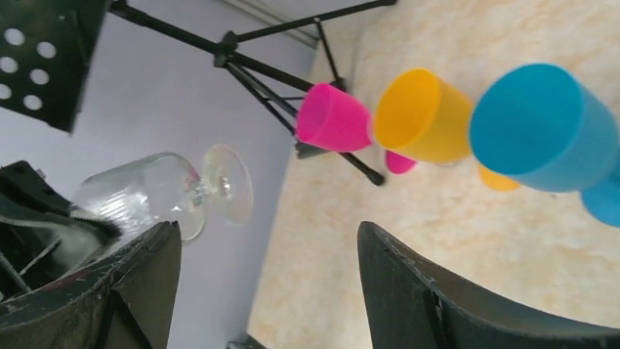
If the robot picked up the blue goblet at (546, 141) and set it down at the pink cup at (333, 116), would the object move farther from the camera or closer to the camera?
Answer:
farther
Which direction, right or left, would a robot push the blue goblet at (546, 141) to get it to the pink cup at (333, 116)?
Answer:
left
